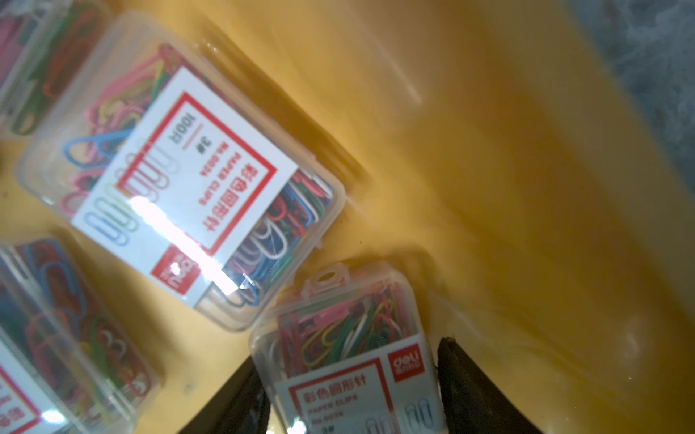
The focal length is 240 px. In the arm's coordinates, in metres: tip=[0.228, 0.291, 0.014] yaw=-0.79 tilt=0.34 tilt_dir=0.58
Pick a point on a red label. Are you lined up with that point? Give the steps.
Red label: at (406, 364)
Spot straight below the gripper: (354, 354)
Offset right in the picture ≈ 0.013 m
Offset up in the picture ≈ 0.012 m (as if seen from straight overhead; perspective puts the point's pixel below the landing spot)
Picture right, in the arm's axes = (cos(yaw), sin(yaw)) = (cos(-0.79), sin(-0.79)) = (0.704, -0.710)
Picture up, in the arm's axes = (-sin(yaw), cos(yaw)) = (0.710, 0.704)
Move = offset right × picture right + offset up × picture up = 0.013 × (0.704, -0.710) + 0.012 × (0.710, 0.704) = (0.018, -0.001) m
New position = tip + move = (0.228, 0.291) + (0.018, -0.001) = (0.246, 0.290) m
Length of the move = √(0.018² + (-0.001)²) = 0.018 m
Lined up (within 0.02 m)? 0.018 < 0.02, so yes
